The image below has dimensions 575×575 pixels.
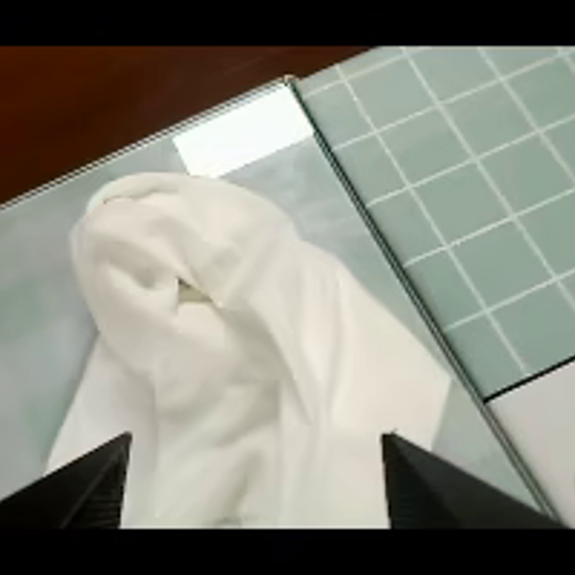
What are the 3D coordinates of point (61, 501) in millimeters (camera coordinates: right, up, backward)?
(-49, -47, -139)

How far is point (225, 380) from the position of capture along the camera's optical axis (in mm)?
418

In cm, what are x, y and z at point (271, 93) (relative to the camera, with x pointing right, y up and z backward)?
(-1.2, 14.7, -50.8)

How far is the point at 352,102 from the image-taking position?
0.503 meters

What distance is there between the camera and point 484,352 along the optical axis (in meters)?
0.427

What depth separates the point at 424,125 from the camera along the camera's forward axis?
495 millimetres

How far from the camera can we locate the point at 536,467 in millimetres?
399

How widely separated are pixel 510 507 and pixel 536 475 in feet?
0.920

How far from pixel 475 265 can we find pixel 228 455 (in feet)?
0.676

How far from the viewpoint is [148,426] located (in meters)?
0.408

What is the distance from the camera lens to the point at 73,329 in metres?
0.433

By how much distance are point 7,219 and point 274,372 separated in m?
0.223

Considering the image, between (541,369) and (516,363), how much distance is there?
16mm

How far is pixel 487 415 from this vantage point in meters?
0.408

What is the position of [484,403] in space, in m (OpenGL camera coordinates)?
(0.123, -0.073, -0.415)

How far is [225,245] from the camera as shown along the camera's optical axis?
44.5 centimetres

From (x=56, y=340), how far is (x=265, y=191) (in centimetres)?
17.9

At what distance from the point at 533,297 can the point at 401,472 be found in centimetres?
29.5
